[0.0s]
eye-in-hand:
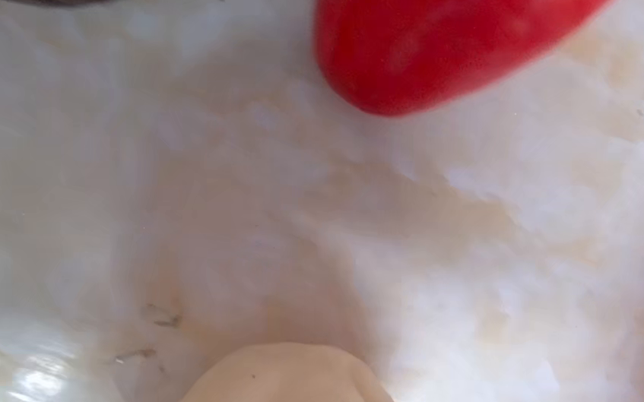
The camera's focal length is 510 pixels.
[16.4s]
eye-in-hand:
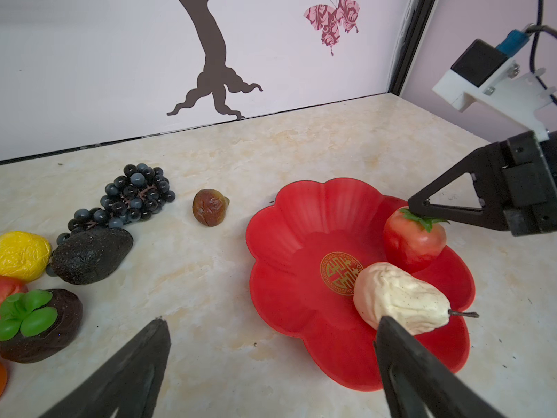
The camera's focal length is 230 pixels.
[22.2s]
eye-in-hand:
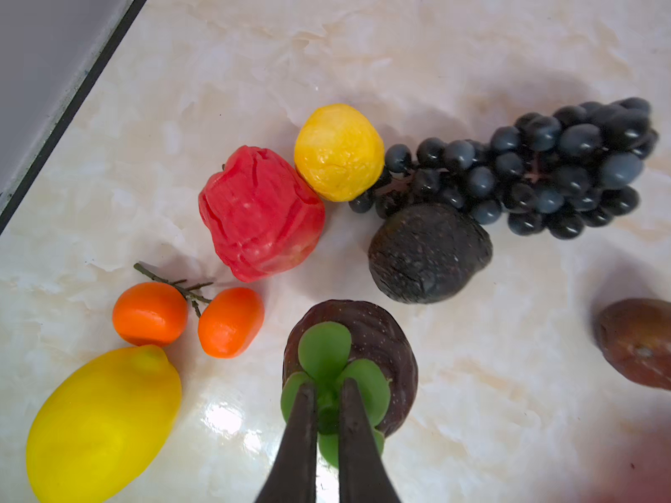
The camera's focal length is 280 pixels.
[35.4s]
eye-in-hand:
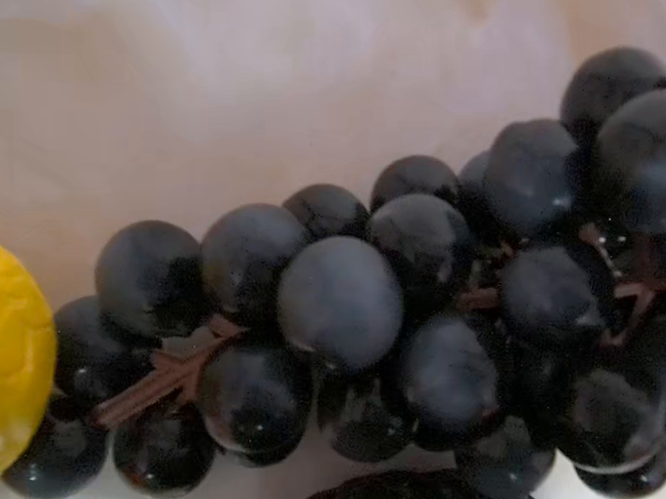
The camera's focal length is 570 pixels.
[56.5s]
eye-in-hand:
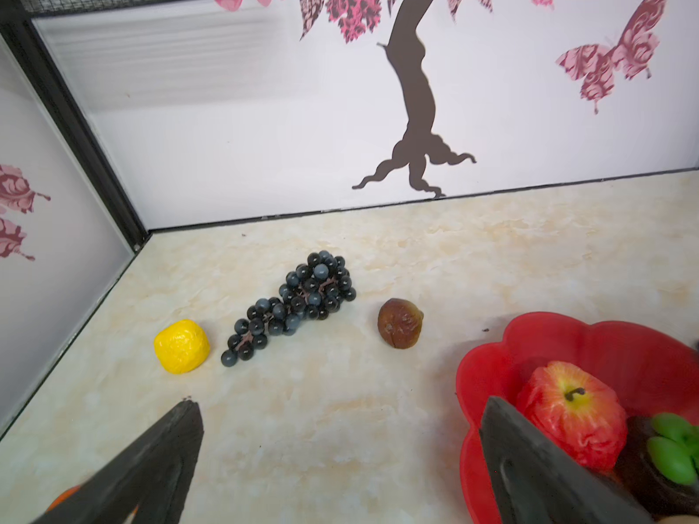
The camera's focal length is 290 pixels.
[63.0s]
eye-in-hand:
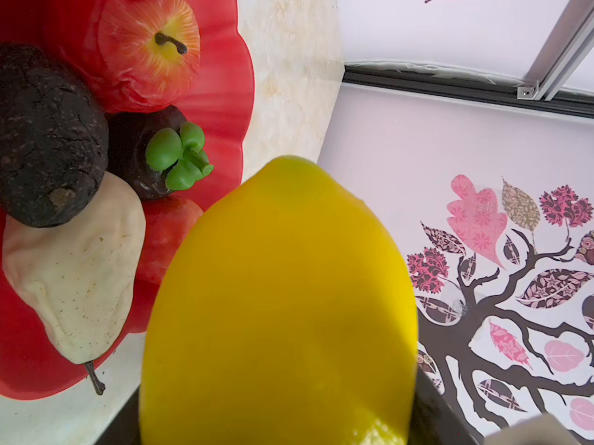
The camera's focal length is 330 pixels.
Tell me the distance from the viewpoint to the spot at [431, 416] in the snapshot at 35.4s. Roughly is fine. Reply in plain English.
82 mm from the camera.
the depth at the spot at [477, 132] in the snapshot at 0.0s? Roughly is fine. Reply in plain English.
That's 136 mm.
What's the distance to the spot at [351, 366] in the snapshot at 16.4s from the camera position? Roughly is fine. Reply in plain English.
It's 213 mm away.
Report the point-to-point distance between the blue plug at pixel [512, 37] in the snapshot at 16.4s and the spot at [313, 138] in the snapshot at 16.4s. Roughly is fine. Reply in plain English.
The distance is about 371 mm.
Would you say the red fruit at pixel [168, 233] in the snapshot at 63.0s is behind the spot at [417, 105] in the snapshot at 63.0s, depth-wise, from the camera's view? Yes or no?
No.
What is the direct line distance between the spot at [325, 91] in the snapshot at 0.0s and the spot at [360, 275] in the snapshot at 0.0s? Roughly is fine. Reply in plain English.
Best guess: 46 mm.
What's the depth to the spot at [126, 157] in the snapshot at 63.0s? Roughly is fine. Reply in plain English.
About 187 mm from the camera.
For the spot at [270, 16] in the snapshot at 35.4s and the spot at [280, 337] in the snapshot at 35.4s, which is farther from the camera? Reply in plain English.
It would be the spot at [270, 16] in the snapshot at 35.4s.
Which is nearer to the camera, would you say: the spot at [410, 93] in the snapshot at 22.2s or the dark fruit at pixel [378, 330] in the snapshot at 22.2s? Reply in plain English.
It's the dark fruit at pixel [378, 330] in the snapshot at 22.2s.
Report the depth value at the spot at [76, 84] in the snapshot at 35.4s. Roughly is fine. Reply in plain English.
Approximately 120 mm.
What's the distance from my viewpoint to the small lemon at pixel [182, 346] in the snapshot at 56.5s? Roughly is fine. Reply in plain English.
About 310 mm.
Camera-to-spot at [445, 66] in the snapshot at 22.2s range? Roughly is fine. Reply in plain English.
It's 216 mm away.
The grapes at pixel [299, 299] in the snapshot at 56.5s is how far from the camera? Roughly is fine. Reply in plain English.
It's about 348 mm away.
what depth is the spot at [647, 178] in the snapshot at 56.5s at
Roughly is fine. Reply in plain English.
I'd say 588 mm.
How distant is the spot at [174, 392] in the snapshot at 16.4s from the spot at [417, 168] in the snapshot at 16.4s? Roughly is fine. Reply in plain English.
That's roughly 528 mm.
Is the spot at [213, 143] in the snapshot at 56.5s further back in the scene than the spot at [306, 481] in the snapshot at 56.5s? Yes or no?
Yes.
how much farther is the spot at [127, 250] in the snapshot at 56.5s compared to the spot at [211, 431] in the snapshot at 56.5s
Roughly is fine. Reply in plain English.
Around 277 mm, I think.
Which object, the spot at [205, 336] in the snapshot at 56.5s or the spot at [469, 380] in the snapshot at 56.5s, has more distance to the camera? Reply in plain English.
The spot at [205, 336] in the snapshot at 56.5s.
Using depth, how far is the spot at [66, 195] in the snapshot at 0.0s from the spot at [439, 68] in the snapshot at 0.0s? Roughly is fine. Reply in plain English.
Looks like 89 mm.
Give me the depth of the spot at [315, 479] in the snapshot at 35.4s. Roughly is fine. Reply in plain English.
119 mm.
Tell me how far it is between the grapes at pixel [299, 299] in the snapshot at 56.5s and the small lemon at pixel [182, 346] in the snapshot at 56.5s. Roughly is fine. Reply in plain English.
~133 mm
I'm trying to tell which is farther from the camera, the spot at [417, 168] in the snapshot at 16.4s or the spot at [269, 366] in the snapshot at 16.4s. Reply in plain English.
The spot at [417, 168] in the snapshot at 16.4s is the farther one.
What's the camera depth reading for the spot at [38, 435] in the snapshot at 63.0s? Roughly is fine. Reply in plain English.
It's about 236 mm away.
